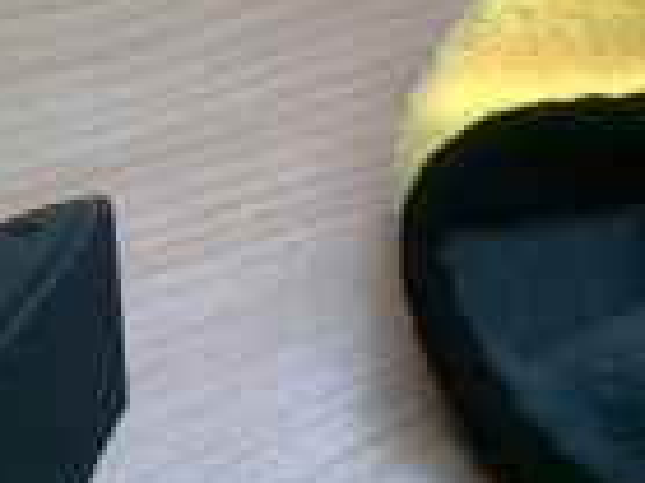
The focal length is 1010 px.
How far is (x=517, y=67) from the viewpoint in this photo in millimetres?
164

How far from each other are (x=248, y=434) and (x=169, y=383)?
0.015 meters

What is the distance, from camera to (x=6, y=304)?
3.16 inches

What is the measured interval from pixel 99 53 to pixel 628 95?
0.106m

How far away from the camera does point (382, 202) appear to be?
0.185 metres

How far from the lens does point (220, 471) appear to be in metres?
0.150

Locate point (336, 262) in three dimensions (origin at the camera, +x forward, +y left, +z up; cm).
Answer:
(17.6, -0.3, -0.3)

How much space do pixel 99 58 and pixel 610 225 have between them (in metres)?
0.106

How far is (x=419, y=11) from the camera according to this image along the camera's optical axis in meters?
0.222

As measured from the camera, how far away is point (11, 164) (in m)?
0.184

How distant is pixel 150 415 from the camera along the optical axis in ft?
0.507

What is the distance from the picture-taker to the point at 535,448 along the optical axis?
0.146 m

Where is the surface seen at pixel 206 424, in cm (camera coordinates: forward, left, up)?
(15.4, 1.7, -2.8)

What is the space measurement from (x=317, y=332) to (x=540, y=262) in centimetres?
3.9

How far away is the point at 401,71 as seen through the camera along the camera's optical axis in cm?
20.8

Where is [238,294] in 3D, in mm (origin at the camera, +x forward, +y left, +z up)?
(170, 14, -9)

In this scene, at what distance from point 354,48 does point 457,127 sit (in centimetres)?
5.8
